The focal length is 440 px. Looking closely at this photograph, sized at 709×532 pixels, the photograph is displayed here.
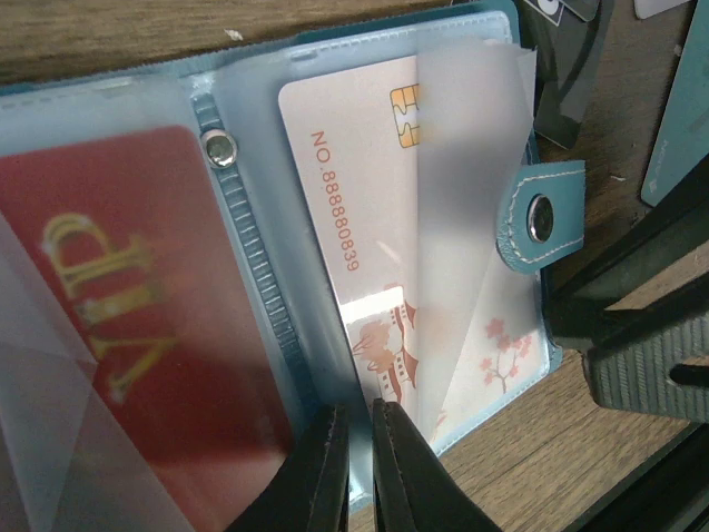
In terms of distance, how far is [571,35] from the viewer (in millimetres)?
120

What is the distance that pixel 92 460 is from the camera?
0.080m

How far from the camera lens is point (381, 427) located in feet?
0.258

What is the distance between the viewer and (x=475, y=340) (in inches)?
4.22

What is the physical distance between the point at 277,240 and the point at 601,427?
0.144 meters

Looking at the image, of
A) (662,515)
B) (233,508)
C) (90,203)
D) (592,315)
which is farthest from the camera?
(662,515)

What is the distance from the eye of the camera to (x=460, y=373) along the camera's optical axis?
107 mm

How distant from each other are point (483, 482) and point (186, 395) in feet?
0.311

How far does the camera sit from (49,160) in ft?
0.218

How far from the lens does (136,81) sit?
2.75 inches

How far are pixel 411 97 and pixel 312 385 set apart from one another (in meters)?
0.064

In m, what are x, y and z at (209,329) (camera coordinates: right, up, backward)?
(-0.028, -0.012, -0.084)

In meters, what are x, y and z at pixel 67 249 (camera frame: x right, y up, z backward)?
(-0.047, 0.003, -0.070)

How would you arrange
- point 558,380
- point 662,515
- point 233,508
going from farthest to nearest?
1. point 662,515
2. point 558,380
3. point 233,508

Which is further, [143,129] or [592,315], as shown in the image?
[592,315]

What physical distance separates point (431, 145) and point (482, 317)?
4.4 centimetres

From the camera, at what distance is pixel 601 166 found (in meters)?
0.135

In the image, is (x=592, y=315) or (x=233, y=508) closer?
(x=233, y=508)

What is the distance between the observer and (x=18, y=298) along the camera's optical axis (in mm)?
70

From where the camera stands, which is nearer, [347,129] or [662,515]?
[347,129]

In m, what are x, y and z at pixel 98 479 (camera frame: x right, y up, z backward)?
(-0.048, -0.040, -0.081)

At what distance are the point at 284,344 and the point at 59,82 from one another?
59 millimetres

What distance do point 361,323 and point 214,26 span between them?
0.063 m
